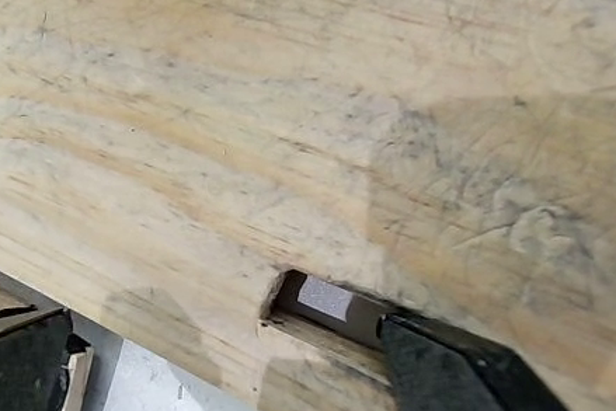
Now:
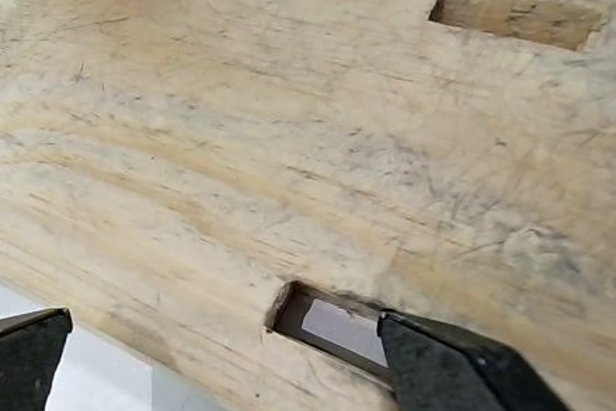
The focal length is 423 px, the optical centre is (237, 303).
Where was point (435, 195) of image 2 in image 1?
moved
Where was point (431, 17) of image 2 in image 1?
out of view
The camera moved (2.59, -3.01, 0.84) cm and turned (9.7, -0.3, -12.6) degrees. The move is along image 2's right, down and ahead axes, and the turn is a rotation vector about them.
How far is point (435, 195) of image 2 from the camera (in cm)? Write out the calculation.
In image 1: it moved, so can't triangulate
Depth by eye ≈ 10.4 cm
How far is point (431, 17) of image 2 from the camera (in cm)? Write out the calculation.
In image 1: out of view, so can't triangulate
Depth by eye ≈ 12.2 cm
